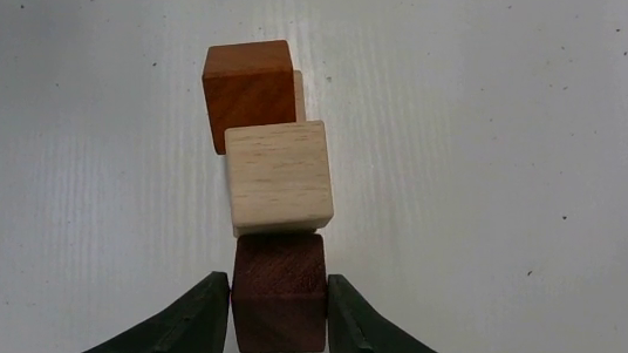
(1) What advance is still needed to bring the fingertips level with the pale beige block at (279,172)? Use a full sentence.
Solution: The gripper's remaining advance to be level with the pale beige block at (279,172) is 0.017 metres.
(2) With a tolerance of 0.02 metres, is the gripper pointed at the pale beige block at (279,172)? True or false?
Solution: False
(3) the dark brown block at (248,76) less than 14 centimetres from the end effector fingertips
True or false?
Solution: True
